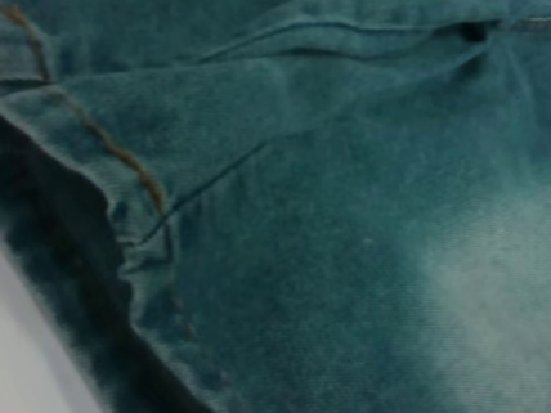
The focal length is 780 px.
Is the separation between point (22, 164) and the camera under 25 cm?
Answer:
Yes
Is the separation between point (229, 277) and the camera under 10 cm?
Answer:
No
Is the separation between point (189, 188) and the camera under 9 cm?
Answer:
No
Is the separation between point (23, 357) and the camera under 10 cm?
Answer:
No
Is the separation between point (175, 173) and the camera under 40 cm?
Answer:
Yes
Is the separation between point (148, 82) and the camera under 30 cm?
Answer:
Yes
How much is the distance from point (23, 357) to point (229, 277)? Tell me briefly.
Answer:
Approximately 5.8 cm.
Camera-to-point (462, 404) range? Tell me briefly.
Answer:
Depth: 23.0 cm.
